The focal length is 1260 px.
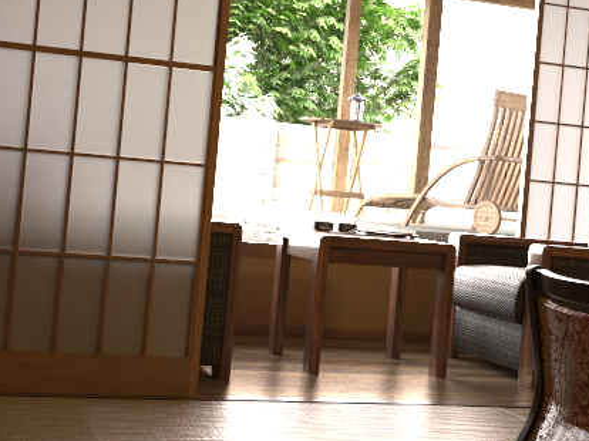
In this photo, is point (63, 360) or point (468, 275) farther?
point (468, 275)

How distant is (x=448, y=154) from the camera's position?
1247 cm

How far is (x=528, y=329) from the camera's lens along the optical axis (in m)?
4.64

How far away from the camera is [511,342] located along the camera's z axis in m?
4.77

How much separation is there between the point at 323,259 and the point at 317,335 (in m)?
0.27

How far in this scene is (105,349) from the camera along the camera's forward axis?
649cm

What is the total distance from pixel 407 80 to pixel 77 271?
597 inches

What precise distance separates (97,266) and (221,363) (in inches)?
92.7

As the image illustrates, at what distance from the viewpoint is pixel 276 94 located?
18.7 meters

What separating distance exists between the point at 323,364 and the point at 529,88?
1971mm

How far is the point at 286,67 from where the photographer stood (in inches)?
751

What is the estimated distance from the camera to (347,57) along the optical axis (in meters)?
10.5

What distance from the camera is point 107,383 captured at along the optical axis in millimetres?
3801

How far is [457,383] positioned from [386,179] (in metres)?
7.77

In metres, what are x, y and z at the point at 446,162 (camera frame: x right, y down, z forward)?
(1.51, -0.57, 12.47)

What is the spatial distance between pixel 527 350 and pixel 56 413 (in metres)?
1.89

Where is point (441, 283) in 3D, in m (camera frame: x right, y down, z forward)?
(0.55, 0.24, 4.70)

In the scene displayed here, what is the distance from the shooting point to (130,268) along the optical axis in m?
6.46

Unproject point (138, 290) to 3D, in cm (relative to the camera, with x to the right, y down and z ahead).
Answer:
(-78, 35, 646)
